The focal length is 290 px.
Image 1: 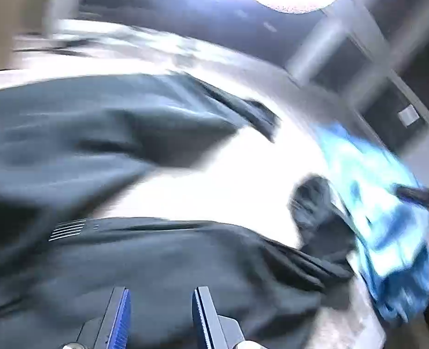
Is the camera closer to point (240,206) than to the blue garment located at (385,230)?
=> yes
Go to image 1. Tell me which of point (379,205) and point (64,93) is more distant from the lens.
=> point (379,205)
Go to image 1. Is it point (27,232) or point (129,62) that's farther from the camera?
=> point (129,62)
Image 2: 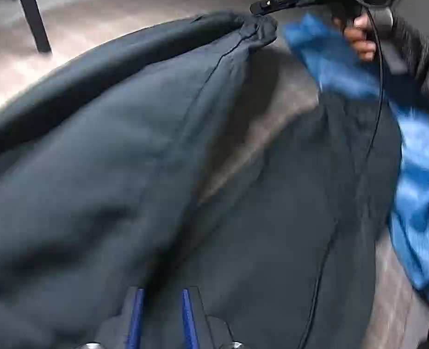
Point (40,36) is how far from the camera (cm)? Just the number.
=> 27.3
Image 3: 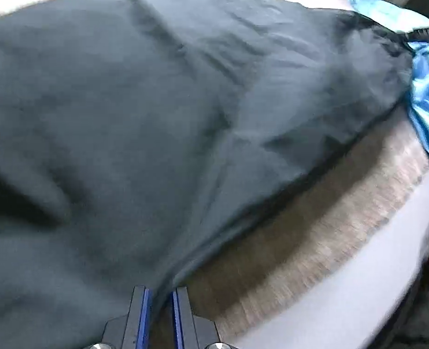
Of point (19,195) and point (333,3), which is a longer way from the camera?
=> point (333,3)
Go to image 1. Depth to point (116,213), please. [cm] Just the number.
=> 27.5
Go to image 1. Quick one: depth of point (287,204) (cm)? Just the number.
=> 46.0
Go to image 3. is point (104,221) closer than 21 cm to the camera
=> yes
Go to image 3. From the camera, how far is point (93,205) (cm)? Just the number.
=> 12.9
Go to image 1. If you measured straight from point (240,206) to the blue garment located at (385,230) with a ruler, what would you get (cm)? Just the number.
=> 32.5
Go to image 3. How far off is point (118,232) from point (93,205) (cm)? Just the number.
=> 1.8
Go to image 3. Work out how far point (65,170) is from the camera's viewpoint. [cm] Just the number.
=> 13.0
